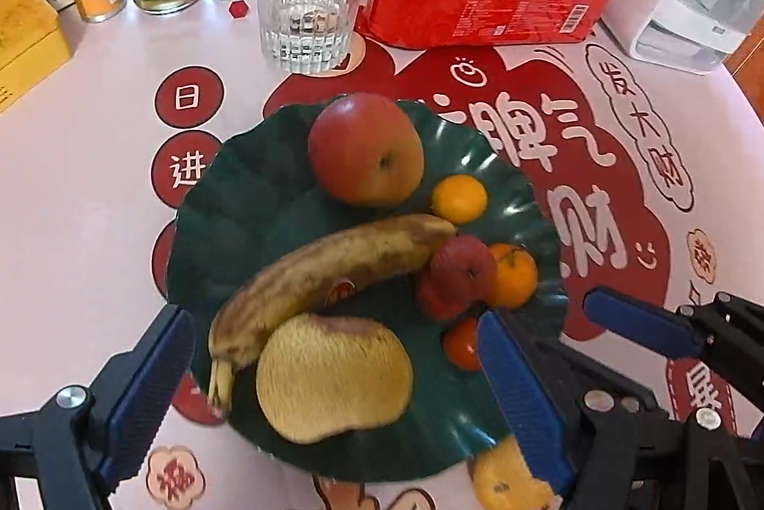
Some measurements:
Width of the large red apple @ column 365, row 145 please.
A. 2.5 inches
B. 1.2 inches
A
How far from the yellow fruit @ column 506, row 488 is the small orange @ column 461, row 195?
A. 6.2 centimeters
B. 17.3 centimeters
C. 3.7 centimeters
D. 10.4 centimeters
B
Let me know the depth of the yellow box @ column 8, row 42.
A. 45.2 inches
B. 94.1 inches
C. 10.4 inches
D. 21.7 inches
C
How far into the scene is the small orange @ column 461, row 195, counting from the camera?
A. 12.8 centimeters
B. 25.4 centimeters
B
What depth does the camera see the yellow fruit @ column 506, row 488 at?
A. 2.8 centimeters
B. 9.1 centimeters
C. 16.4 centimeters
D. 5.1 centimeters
C
